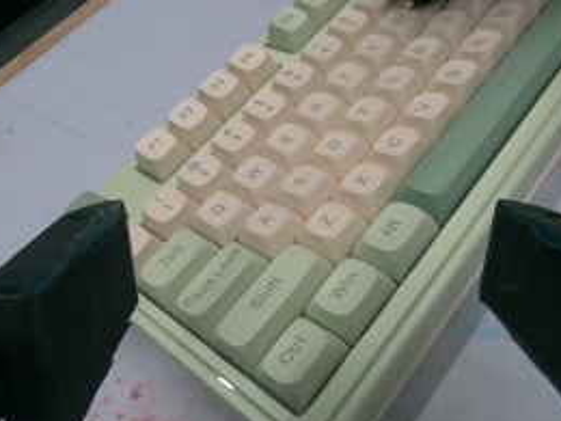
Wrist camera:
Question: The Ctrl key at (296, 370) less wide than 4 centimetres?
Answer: yes

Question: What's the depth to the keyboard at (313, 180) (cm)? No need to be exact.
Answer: 16 centimetres

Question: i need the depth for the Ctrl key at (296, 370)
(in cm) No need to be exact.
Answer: 12 centimetres

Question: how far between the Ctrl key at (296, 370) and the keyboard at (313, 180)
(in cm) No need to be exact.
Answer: 7 centimetres

